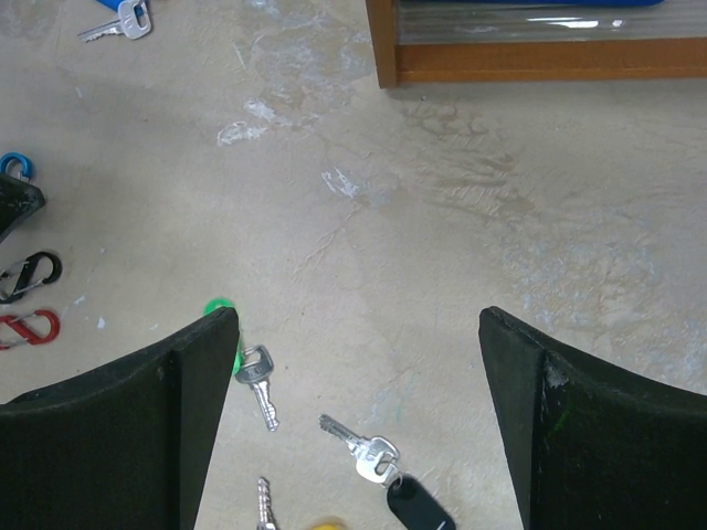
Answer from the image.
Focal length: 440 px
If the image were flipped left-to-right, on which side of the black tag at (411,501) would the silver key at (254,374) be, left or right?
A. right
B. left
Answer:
A. right
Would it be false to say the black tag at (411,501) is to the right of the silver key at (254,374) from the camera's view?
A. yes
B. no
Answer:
B. no
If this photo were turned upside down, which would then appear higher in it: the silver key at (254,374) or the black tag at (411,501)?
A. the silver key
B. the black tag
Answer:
B. the black tag
